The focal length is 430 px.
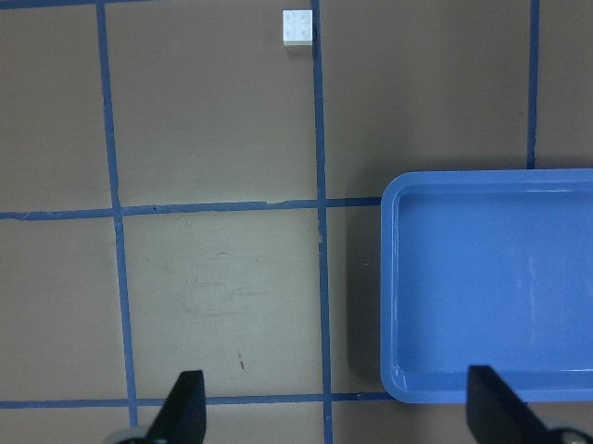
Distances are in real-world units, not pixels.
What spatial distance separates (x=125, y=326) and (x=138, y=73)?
30.0 cm

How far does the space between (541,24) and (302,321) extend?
433mm

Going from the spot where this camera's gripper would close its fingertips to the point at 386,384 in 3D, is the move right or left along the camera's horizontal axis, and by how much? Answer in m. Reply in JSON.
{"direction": "right", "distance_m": 0.087}

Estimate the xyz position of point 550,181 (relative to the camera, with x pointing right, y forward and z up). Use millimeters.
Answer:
(271, 461, 45)

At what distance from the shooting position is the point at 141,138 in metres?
0.50

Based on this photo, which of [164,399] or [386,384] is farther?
[164,399]

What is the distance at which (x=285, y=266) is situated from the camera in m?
0.51

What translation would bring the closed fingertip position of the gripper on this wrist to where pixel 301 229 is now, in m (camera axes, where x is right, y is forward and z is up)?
(-0.009, 0.345, 0.050)

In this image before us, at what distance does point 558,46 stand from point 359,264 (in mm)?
330

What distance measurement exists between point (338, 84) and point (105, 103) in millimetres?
268

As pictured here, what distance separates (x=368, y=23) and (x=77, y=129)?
353mm

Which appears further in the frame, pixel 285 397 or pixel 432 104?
pixel 285 397

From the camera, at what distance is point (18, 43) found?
0.49 meters

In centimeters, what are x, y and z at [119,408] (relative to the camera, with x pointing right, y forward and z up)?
(-22.2, 53.2, -22.9)

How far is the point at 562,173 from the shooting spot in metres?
0.46

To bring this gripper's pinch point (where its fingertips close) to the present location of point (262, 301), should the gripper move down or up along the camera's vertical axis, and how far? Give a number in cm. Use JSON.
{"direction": "down", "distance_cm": 3.5}

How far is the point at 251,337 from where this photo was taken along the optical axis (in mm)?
519

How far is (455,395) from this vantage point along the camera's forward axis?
0.49 m

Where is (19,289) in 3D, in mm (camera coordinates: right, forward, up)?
(-337, 518, -80)

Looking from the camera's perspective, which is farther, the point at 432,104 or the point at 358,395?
the point at 358,395

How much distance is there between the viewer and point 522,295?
1.661 ft

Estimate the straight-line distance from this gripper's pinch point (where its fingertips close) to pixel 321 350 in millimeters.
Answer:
372

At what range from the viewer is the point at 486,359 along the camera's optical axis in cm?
51.5

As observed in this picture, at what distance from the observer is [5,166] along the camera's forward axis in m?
0.50

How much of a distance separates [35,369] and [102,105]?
33.3cm
